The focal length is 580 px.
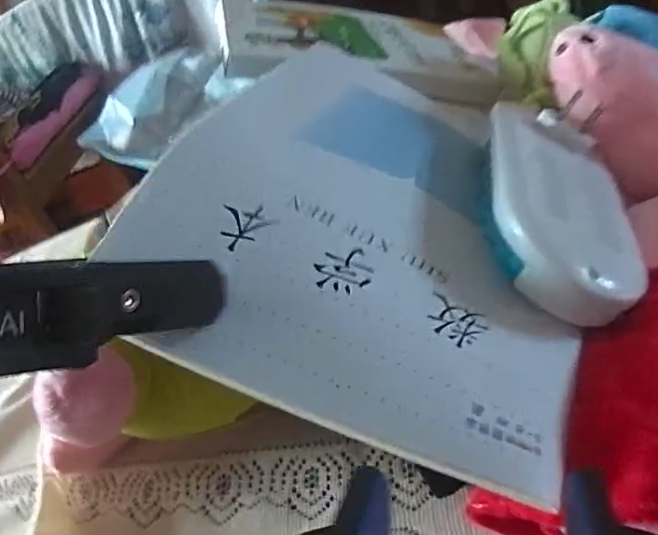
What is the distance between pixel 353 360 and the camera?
15.7 cm

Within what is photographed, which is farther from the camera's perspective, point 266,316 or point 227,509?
point 227,509

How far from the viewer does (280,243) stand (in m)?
0.184

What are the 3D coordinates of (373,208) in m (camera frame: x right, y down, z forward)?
(0.016, -0.021, 0.209)

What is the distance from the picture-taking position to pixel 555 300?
0.181m

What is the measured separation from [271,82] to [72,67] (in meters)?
1.331

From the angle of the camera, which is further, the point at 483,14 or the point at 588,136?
the point at 483,14

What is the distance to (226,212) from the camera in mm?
189

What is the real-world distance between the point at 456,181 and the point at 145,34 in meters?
1.231

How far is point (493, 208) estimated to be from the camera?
0.198 metres

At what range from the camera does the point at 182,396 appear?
0.732 feet

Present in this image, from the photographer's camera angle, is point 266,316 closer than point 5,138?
Yes

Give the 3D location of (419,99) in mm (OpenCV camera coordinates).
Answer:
(43, -86, 283)

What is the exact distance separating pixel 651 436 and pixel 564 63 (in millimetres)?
183

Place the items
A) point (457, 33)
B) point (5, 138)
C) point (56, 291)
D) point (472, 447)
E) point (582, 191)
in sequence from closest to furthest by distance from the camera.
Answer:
1. point (56, 291)
2. point (472, 447)
3. point (582, 191)
4. point (457, 33)
5. point (5, 138)

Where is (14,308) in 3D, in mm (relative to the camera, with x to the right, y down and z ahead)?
(-63, 6, 101)

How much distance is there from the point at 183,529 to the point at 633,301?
23.2 cm

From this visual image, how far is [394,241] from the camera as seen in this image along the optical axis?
0.198 metres

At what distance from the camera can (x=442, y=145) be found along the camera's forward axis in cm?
25.6

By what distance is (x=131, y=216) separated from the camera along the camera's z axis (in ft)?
0.588

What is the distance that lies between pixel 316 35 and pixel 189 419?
8.69 inches

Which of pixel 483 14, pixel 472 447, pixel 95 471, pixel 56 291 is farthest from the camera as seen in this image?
pixel 483 14

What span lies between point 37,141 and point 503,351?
1.242 m
